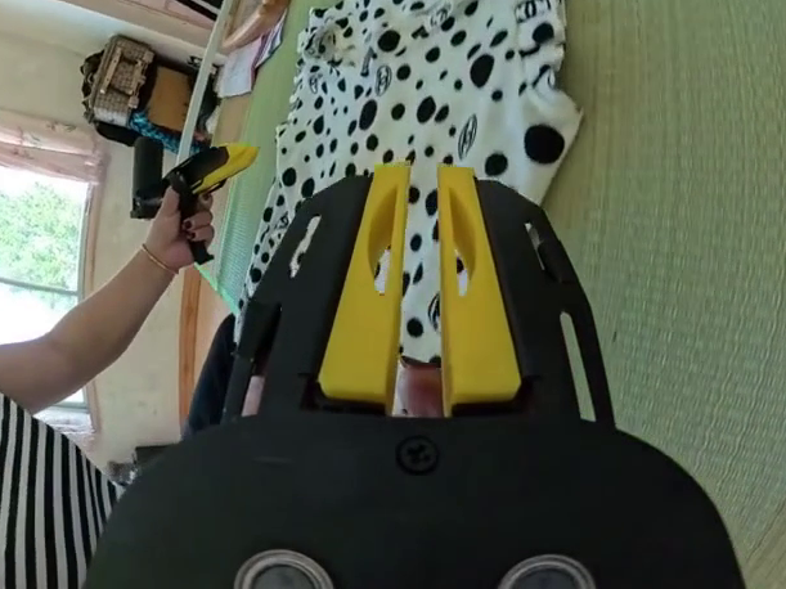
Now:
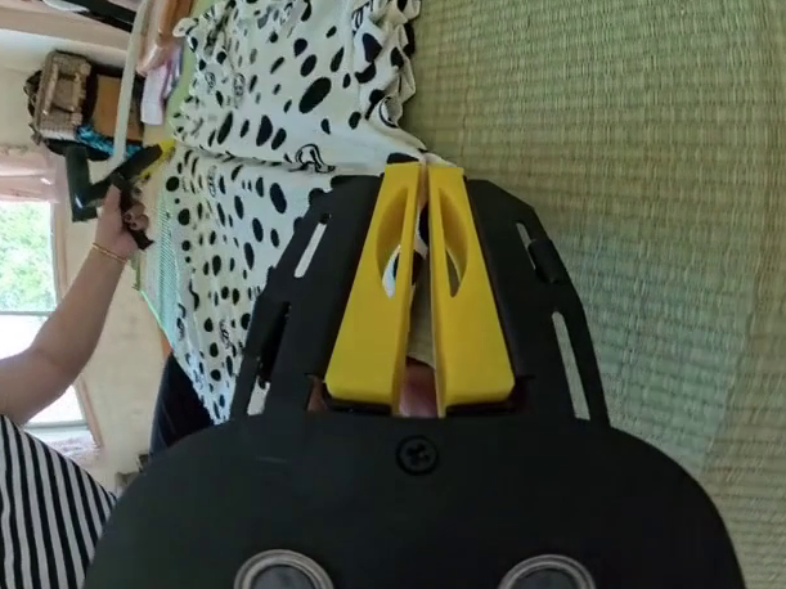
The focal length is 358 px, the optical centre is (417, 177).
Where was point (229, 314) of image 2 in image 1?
hidden
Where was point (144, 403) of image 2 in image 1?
[150, 396]
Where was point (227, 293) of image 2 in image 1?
hidden
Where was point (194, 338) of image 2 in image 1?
hidden
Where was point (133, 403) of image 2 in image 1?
[139, 393]
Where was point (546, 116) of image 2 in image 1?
[695, 30]
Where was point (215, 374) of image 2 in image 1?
hidden
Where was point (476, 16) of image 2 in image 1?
out of view
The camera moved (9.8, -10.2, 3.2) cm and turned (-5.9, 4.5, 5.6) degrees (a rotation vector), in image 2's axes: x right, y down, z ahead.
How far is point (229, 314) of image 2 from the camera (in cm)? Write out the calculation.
Same point in image 1: hidden, so can't triangulate
Estimated depth ≈ 34.1 cm
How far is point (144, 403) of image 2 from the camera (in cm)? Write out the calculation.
Same point in image 1: (150, 396)
Lens distortion: too large to triangulate
Estimated depth ≈ 214.4 cm
